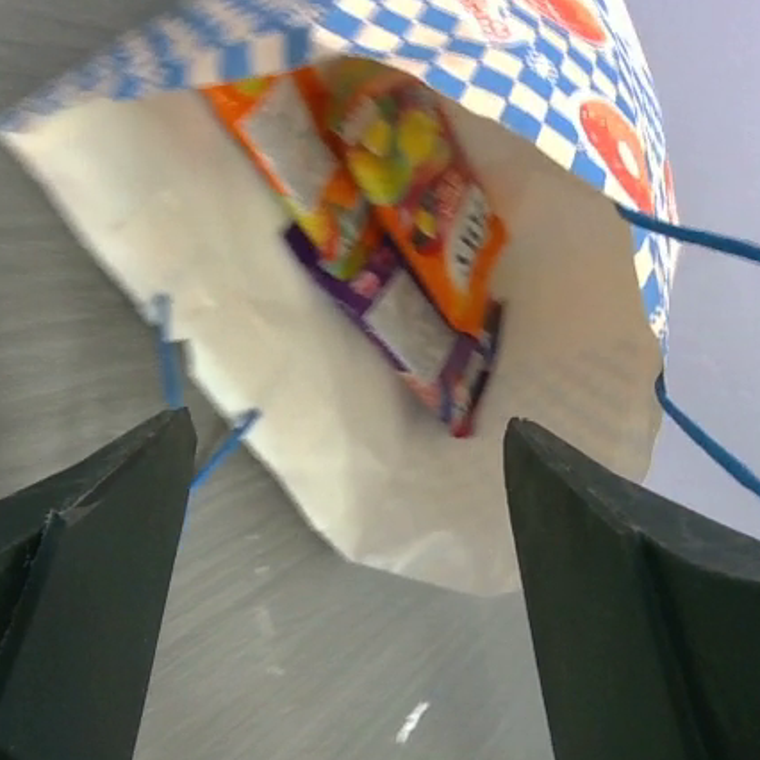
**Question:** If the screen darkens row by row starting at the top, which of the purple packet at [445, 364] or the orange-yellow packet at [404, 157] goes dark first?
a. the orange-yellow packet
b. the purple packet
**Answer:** a

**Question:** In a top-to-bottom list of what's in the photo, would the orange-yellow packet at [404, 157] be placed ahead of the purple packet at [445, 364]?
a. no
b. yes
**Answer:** b

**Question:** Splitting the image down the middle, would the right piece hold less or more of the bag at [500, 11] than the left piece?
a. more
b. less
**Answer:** a

